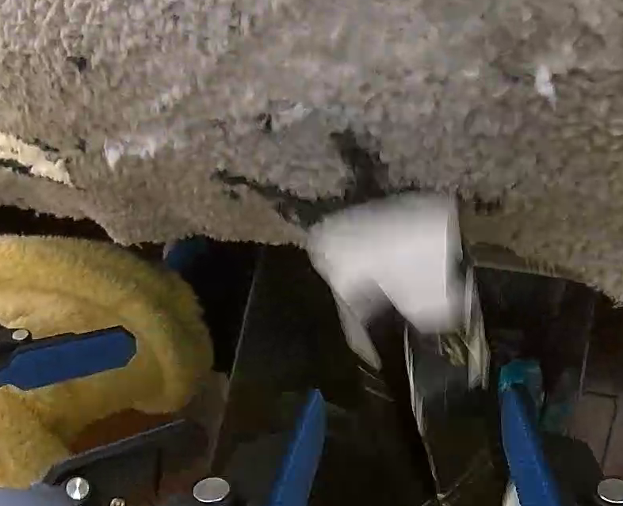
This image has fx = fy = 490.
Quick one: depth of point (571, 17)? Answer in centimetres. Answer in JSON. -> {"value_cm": 6.4}
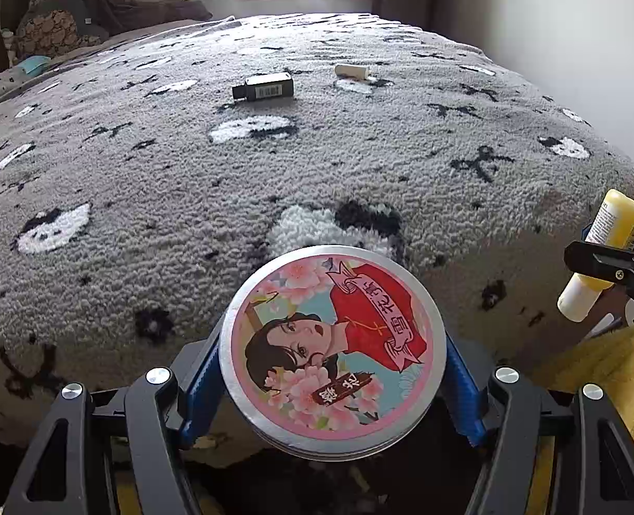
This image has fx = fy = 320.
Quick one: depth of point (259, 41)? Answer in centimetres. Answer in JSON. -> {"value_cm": 63.0}
